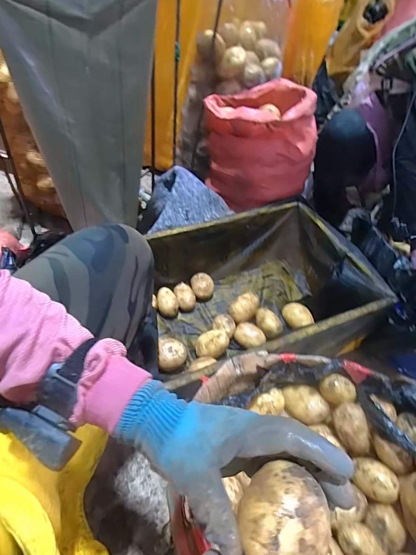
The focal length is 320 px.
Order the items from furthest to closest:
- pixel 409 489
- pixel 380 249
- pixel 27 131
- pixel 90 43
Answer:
pixel 27 131, pixel 380 249, pixel 90 43, pixel 409 489

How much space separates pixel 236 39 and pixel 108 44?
51.3 centimetres

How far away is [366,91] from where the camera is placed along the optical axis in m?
1.019

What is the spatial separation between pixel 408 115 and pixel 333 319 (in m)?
0.554

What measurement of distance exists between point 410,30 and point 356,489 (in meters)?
1.108

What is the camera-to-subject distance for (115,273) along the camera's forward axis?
411 millimetres

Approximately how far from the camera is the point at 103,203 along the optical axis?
93.3cm

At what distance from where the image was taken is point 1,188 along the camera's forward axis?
1353mm

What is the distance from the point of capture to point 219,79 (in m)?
0.983

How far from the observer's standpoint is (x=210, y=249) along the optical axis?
3.086 feet

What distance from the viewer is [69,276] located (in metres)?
0.403

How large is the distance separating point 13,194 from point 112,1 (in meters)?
0.902

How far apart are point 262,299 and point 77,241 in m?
0.672

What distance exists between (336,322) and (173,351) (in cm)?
37.6

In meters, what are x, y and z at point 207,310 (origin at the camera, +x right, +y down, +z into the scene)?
(-0.001, 0.097, 0.953)

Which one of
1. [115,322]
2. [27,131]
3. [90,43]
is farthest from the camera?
[27,131]

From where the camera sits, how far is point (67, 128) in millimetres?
709

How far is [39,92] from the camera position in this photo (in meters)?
0.631

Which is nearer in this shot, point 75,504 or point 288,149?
point 75,504

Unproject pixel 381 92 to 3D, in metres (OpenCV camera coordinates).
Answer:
(0.526, -0.559, 0.984)

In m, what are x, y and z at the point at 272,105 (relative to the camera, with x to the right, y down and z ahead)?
(0.182, -0.486, 0.918)

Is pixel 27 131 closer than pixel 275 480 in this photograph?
No

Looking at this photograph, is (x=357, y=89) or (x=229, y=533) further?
(x=357, y=89)
